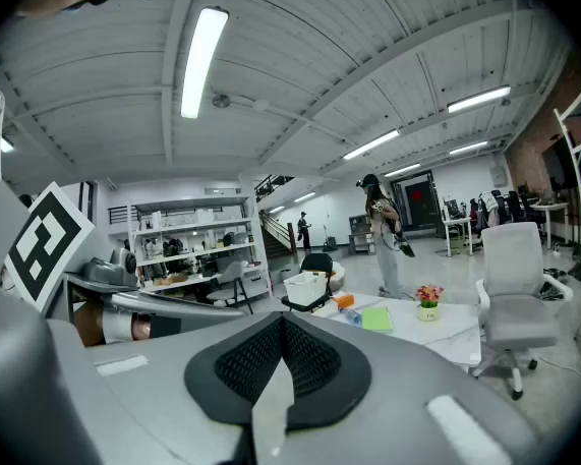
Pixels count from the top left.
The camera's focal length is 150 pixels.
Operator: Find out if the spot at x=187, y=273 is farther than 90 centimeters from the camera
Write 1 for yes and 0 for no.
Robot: 1
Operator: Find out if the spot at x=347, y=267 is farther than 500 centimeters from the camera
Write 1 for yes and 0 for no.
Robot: 0
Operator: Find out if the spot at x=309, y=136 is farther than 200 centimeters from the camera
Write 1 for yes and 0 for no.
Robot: 1
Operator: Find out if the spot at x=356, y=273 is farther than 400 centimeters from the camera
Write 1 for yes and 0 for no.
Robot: 0
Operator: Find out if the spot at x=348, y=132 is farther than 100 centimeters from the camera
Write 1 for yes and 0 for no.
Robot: 1
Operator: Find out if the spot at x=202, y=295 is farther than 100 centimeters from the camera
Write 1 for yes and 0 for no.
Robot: 1
